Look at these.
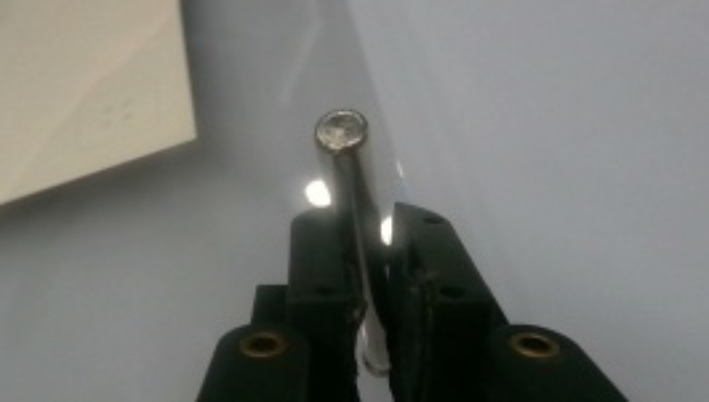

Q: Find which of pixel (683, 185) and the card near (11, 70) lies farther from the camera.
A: The more distant is the card near (11, 70).
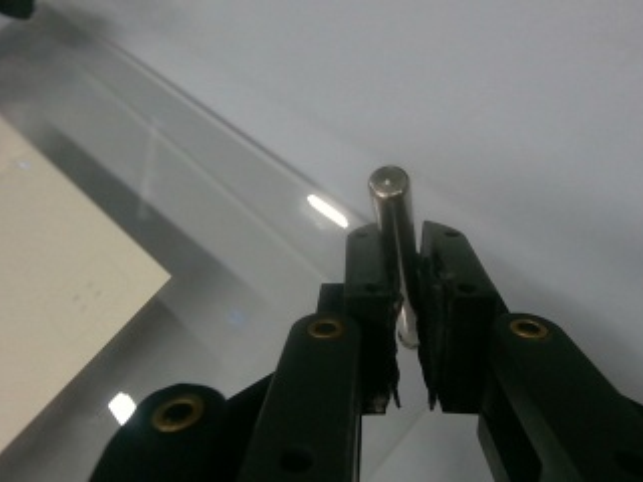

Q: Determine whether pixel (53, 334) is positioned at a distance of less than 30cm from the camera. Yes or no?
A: yes
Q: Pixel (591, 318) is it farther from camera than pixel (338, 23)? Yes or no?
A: no
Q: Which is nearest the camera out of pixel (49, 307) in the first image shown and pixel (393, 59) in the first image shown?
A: Pixel (49, 307) in the first image shown sits closer.
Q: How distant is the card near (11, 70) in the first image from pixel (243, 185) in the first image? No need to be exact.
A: approx 13cm
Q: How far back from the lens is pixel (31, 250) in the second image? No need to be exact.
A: The depth is 23cm.
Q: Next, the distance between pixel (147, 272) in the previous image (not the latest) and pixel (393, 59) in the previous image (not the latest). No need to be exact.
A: Approximately 12cm.
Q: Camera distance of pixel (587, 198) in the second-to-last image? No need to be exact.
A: It's about 18cm away.
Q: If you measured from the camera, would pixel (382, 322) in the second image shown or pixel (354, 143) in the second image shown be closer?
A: The nearer one is pixel (382, 322) in the second image shown.
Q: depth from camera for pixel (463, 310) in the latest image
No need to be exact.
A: I'd estimate 7cm.
